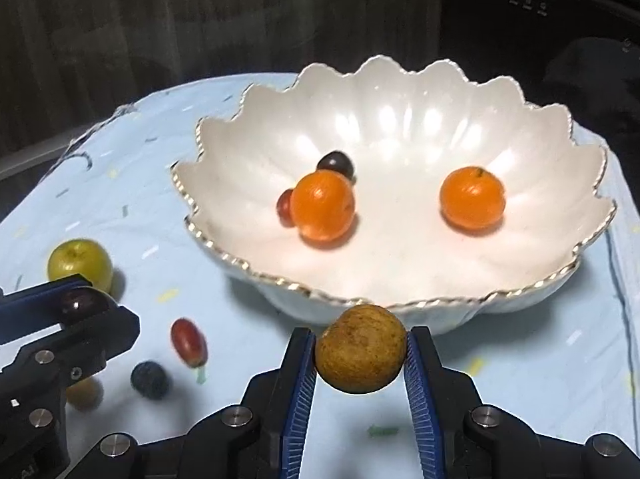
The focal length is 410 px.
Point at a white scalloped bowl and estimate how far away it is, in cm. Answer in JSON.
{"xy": [554, 169], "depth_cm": 27.1}
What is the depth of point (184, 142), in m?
0.38
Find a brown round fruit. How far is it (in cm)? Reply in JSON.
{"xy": [361, 349], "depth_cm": 10.5}
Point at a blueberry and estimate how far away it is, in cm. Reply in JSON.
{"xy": [151, 380], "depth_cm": 18.7}
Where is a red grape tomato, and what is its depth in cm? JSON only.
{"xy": [189, 340], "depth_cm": 20.7}
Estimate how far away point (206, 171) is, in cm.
26.2
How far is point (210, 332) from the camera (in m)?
0.22
